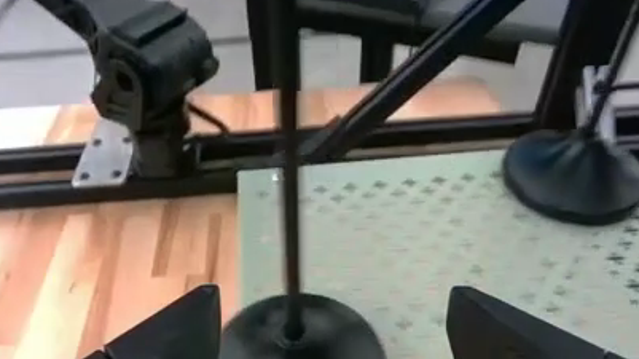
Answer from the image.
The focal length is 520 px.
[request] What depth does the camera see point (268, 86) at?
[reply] 825 millimetres
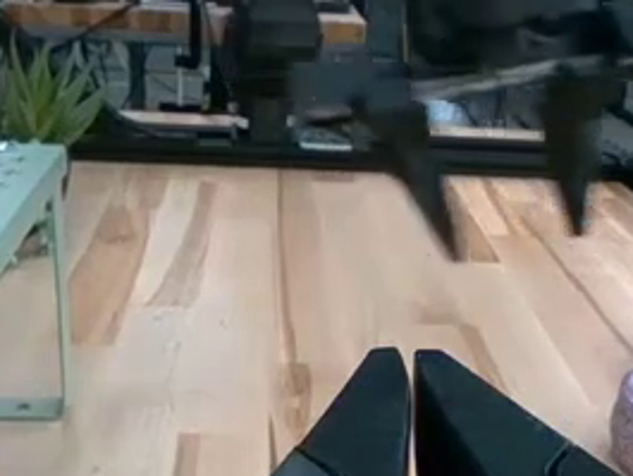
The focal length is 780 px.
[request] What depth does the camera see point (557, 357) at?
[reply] 462 millimetres
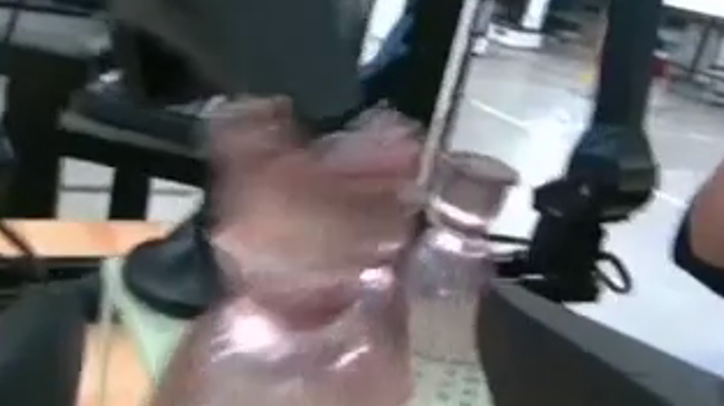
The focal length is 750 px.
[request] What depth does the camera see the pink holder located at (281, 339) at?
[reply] 138 millimetres
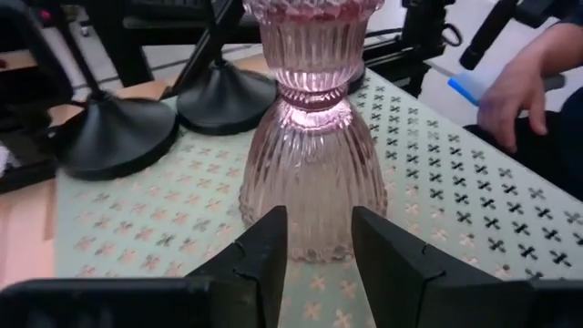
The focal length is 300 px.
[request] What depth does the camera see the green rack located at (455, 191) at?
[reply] 141 millimetres
